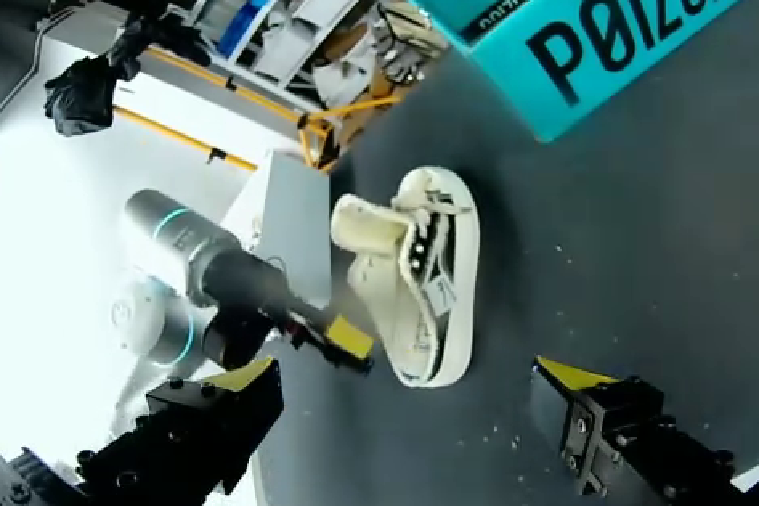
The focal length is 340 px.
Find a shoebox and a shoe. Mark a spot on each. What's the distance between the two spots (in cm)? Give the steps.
Shoebox: at (599, 0), depth ≈ 20.2 cm
Shoe: at (437, 275), depth ≈ 34.1 cm
Offset in the image plane ≈ 28.0 cm
Depth offset = 34.1 - 20.2 = 13.9 cm
Total distance = √(offset in the image plane² + depth offset²) = √(28.0² + 13.9²) = 31.3 cm
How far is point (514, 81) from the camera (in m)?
0.274
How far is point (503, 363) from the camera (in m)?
0.313
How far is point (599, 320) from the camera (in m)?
0.259
